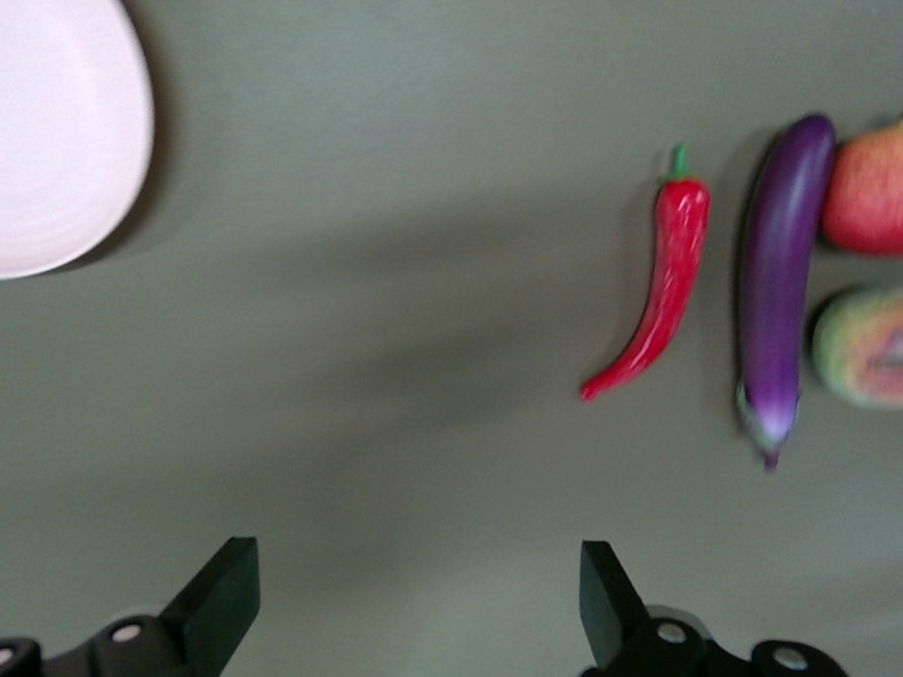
From the tips of the fingers, how far forward along the approach axis is the purple eggplant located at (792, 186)? 6.4 inches
What translation, sideways and vertical only, points the jaws at the red chili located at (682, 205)? right 5.7 inches, up 5.2 inches
My fingers need to get to the pink plate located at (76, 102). Left or right, up or down, forward or back, by how much each? left 7.5 inches, up 7.1 inches, forward 5.5 inches
How far away along the pointing direction is the red chili from the gripper fingertips? 6.9 inches
How far above or below the gripper's pointing line does the purple eggplant sit in the in-hand camera? up 5.5 inches
